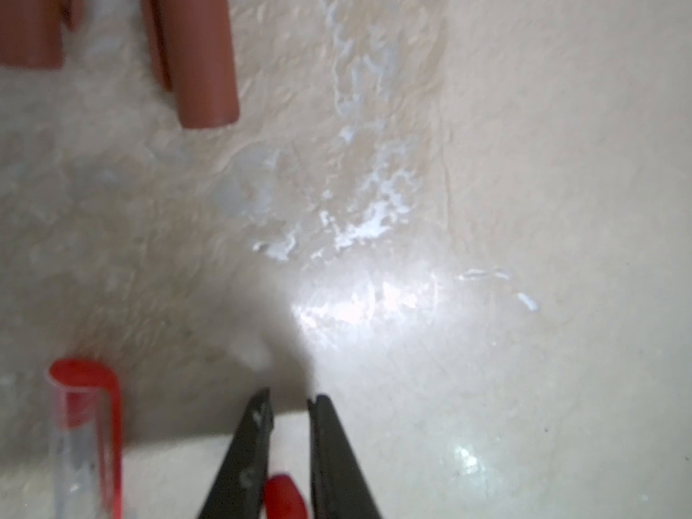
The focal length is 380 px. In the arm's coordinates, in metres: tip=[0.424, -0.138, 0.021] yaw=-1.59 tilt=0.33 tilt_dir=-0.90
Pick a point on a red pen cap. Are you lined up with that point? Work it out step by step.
Red pen cap: pixel (285, 514)
Where the gripper would land: (293, 418)
Gap right in the picture ~ -0.007 m
Gap up in the picture ~ 0.001 m
Picture right, in the arm's axes = (cos(yaw), sin(yaw)) = (cos(-1.59), sin(-1.59)) = (-0.019, -1.000)
Picture up, in the arm's axes = (-sin(yaw), cos(yaw)) = (1.000, -0.019)
Move = gap right * picture right + gap up * picture up = -0.007 * (-0.019, -1.000) + 0.001 * (1.000, -0.019) = (0.001, 0.007) m
Goal = tip + move = (0.424, -0.138) + (0.001, 0.007) = (0.425, -0.131) m
Distance to move = sqrt(0.001**2 + 0.007**2) = 0.007 m
Lined up (within 0.02 m)? 0.007 < 0.02, so yes
